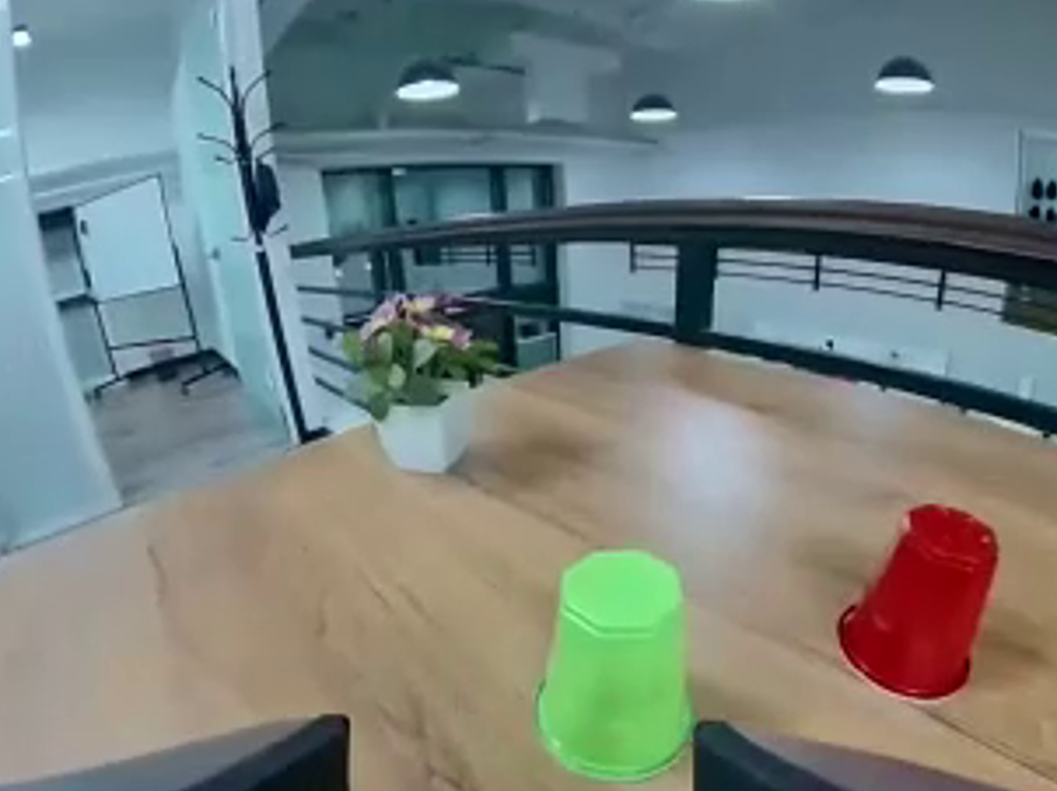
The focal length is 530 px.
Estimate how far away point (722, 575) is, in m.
0.312
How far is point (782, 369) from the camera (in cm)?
65.8
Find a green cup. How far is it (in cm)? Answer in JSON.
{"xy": [617, 666], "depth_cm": 18.6}
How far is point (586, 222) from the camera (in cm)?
99.3
